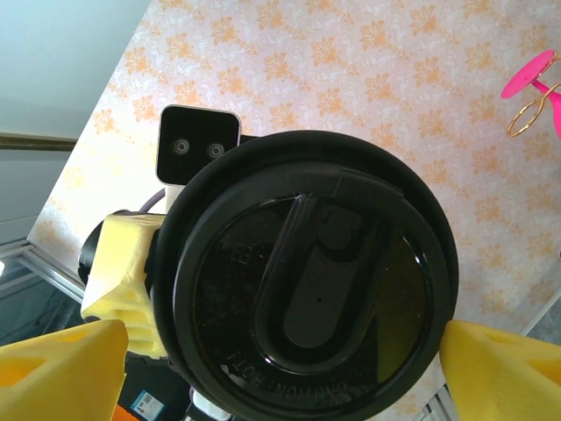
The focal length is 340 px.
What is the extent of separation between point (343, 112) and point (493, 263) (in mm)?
417

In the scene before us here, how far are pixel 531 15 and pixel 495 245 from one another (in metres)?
0.42

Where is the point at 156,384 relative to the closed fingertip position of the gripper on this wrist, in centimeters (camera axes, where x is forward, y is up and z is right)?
(72.2, -38.9, -30.7)

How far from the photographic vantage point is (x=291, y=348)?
0.09m

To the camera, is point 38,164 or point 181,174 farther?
point 38,164

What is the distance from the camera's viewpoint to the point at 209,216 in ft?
0.28

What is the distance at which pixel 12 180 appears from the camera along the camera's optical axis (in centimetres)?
195.2

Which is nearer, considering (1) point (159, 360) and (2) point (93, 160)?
(1) point (159, 360)

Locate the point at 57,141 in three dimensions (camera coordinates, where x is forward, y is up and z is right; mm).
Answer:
(2076, 404, -1386)

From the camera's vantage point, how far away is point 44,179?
217.1 centimetres

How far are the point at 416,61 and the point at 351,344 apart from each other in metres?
0.66

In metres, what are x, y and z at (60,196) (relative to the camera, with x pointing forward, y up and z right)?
(0.732, 0.023, -0.482)

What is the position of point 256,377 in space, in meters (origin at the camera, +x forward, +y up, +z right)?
(0.091, -0.045, -0.007)

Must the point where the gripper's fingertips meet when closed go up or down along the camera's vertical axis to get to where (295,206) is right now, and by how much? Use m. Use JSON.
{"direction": "up", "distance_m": 0.035}

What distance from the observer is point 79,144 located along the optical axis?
2.339ft

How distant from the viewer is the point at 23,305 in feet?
10.83

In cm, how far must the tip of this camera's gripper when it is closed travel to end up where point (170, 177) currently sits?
11.8

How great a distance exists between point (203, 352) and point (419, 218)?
0.07 metres

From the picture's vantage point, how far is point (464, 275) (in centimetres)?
67.5

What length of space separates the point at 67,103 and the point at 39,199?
79.4 centimetres

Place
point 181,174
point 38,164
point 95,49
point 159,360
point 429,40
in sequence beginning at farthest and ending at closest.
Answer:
1. point 38,164
2. point 95,49
3. point 429,40
4. point 181,174
5. point 159,360

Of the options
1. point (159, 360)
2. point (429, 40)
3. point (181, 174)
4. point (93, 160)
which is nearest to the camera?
point (159, 360)

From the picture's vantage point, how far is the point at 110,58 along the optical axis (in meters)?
1.67

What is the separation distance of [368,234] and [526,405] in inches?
1.73

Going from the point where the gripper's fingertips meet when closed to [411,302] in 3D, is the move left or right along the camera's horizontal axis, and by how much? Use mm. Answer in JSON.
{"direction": "right", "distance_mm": 33}

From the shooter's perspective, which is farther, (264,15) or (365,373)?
(264,15)

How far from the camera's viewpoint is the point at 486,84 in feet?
2.05
